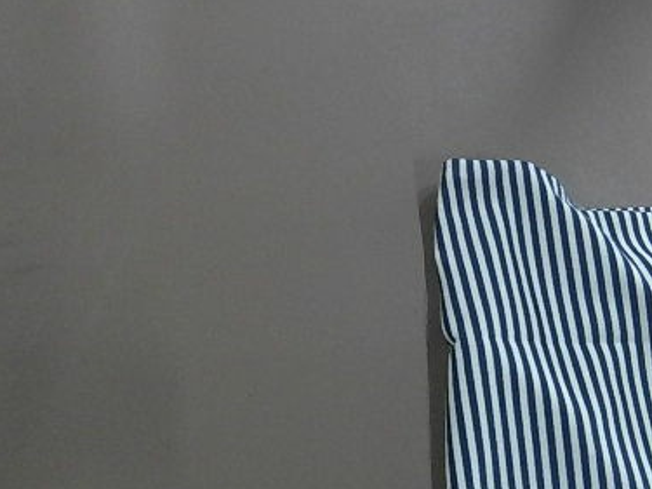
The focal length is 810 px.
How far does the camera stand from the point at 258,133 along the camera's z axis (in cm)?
37.7

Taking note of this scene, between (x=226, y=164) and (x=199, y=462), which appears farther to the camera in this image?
(x=226, y=164)

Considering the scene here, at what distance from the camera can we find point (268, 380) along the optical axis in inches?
12.96

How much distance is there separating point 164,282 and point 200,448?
0.071 m

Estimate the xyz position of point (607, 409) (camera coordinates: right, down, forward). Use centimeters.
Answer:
(12.0, 7.1, 33.8)

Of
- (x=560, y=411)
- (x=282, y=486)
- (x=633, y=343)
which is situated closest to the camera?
(x=282, y=486)

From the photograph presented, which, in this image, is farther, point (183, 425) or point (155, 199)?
point (155, 199)

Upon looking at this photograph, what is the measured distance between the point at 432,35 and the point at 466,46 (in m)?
0.018

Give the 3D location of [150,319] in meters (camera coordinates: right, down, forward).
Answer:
(-0.072, 0.031, 0.334)

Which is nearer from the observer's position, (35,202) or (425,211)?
(35,202)

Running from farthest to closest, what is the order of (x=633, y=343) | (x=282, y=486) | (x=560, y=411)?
1. (x=633, y=343)
2. (x=560, y=411)
3. (x=282, y=486)

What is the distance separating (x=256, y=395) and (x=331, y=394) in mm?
31

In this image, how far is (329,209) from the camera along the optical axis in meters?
0.366

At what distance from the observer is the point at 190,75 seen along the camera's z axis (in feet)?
1.265

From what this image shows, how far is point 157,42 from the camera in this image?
0.391 metres

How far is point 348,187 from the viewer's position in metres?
0.372

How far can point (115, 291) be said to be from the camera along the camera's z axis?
0.337 meters

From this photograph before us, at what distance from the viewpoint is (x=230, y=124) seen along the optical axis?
14.87 inches

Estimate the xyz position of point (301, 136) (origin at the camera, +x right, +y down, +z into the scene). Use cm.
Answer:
(-1.1, -5.0, 38.0)

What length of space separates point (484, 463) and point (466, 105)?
175 millimetres

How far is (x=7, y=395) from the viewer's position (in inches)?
12.38

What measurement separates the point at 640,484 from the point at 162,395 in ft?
0.655

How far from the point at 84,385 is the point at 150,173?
0.098 meters
